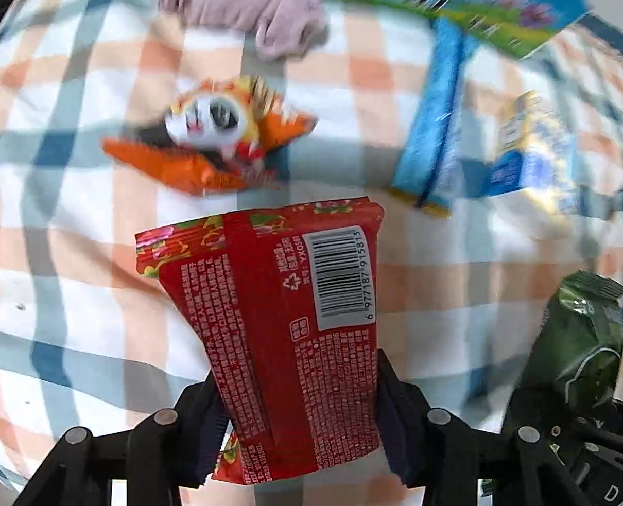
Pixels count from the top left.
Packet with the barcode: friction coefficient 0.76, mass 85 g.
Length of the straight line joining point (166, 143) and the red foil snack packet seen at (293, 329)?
0.112 m
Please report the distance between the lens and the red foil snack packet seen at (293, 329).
0.086 m
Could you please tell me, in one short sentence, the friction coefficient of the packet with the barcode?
The packet's friction coefficient is 0.76.
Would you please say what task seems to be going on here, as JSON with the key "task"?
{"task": "picking up or moving a packet with the gripper"}
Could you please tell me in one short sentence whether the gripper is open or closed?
The gripper is open, with its fingers apart on either side of a packet.
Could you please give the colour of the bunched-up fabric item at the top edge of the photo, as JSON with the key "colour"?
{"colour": "light purple"}
